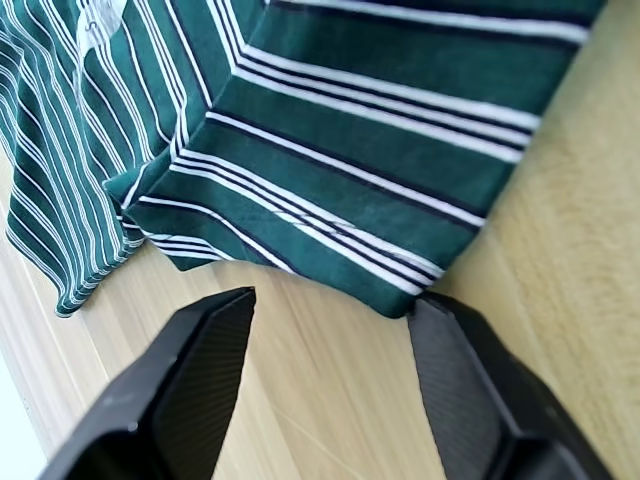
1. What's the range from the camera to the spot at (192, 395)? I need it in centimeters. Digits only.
6.2
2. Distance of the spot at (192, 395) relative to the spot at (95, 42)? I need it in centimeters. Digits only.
19.0
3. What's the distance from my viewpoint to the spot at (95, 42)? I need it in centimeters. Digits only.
15.4
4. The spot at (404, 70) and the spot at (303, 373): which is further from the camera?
spot at (303, 373)
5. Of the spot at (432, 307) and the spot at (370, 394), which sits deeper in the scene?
spot at (370, 394)
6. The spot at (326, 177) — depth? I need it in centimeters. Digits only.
9.3
